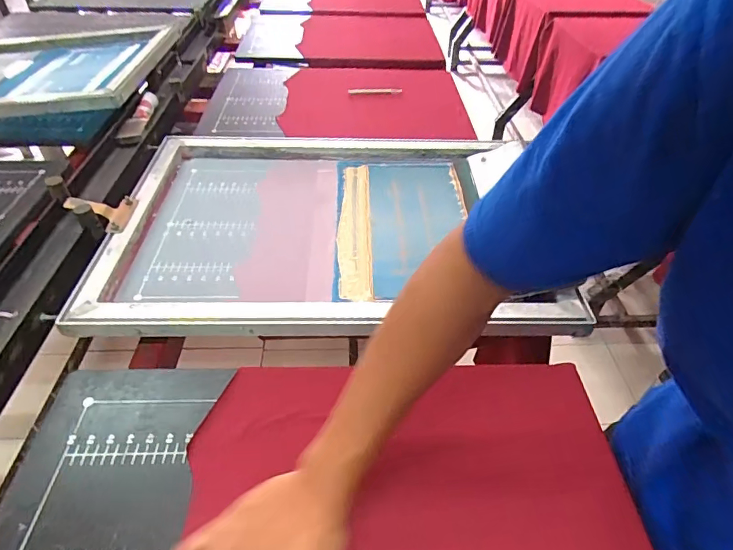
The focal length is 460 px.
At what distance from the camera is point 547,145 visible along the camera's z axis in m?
0.291

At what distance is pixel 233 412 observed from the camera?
500 mm

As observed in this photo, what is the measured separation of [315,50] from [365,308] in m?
1.108

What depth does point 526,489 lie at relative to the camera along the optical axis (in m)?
0.460

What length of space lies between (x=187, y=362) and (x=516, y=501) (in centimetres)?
49.0

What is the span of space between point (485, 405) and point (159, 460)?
35.1cm

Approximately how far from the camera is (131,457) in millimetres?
464

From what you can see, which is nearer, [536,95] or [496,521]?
[496,521]

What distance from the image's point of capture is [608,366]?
1731mm

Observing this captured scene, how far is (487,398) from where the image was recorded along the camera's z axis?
0.525 meters

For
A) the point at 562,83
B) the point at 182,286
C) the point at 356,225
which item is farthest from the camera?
the point at 562,83

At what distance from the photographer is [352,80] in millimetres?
1228

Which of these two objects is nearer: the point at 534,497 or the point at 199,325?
the point at 534,497

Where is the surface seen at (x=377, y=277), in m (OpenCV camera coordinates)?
(0.016, 0.003, 0.650)

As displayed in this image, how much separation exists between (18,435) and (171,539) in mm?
1368

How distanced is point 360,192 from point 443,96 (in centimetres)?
57.3

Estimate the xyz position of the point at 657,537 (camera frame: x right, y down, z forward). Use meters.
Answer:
(0.302, 0.273, 0.476)

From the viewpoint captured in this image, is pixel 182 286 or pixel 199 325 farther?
pixel 182 286

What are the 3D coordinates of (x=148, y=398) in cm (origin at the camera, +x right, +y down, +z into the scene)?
(-24.6, 13.9, 51.7)

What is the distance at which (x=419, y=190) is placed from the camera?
840 millimetres

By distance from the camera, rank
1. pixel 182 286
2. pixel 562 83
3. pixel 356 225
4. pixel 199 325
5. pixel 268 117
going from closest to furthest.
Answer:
1. pixel 199 325
2. pixel 182 286
3. pixel 356 225
4. pixel 268 117
5. pixel 562 83

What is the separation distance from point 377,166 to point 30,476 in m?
0.700

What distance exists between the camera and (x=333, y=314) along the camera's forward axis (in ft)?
1.896
